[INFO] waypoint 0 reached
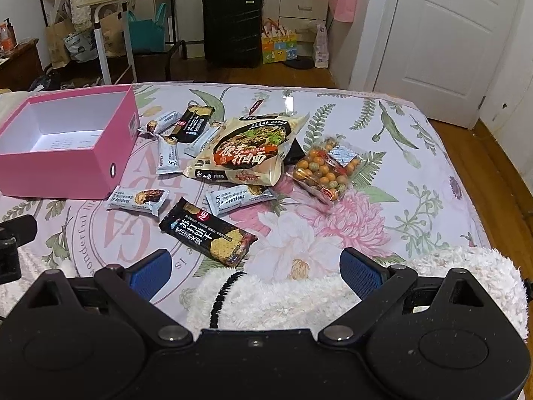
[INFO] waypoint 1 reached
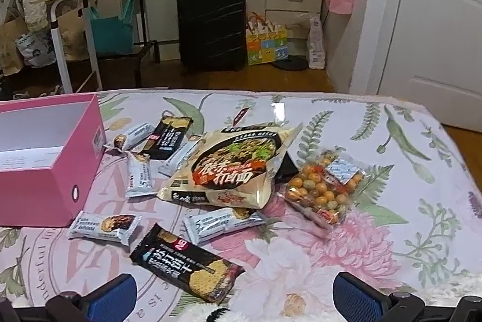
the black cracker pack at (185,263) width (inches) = 2.2
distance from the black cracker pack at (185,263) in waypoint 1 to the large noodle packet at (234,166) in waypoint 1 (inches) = 5.4
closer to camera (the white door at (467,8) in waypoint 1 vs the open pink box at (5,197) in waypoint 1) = open pink box
